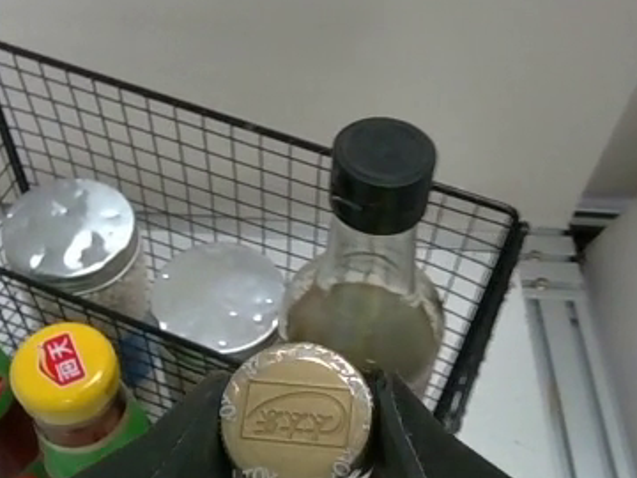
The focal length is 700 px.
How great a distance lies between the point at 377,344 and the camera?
25.7cm

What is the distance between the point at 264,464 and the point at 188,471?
0.025 m

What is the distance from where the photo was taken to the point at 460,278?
21.47 inches

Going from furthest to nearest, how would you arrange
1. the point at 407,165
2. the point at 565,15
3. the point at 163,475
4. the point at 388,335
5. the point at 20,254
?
1. the point at 565,15
2. the point at 20,254
3. the point at 388,335
4. the point at 407,165
5. the point at 163,475

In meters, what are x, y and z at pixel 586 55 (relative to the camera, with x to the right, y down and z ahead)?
(0.181, -0.123, 0.477)

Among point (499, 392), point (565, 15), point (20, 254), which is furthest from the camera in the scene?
point (499, 392)

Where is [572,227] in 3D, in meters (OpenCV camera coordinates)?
(0.223, -0.010, 0.614)

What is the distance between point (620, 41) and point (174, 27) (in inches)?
11.54

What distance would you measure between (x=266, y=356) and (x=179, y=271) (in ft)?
0.572

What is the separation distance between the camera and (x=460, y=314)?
524 millimetres

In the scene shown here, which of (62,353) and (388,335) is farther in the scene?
(388,335)

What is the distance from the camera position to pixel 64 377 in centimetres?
21.9

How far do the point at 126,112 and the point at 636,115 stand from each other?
0.370 m

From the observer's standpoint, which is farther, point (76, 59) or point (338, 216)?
point (76, 59)

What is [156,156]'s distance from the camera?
0.537m

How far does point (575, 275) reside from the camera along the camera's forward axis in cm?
57.9

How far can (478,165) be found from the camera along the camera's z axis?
55.0 centimetres

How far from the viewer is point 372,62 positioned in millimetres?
483

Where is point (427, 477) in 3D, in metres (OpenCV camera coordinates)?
(0.014, 0.030, 0.085)

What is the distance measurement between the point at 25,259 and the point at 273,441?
21.2cm

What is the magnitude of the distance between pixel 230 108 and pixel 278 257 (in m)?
0.118

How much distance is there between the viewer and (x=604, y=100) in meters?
0.504
